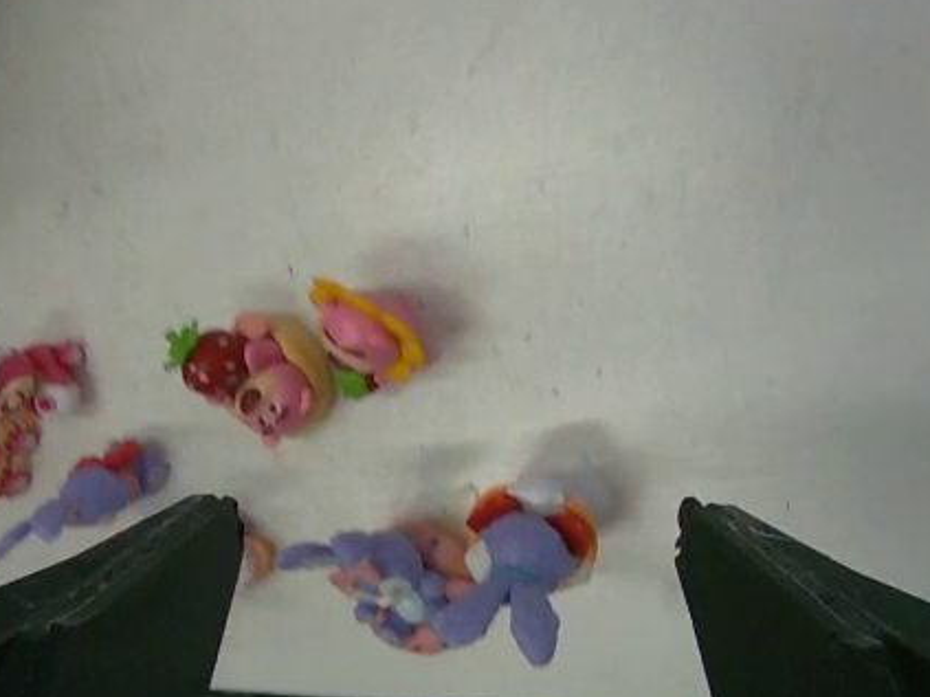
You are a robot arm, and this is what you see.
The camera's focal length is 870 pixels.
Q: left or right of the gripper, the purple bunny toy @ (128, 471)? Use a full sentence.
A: For alignment with the purple bunny toy @ (128, 471), the direction of travel is left.
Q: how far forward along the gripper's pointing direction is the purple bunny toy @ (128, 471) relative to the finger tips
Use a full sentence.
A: The gripper's remaining advance to be level with the purple bunny toy @ (128, 471) is 15.0cm.
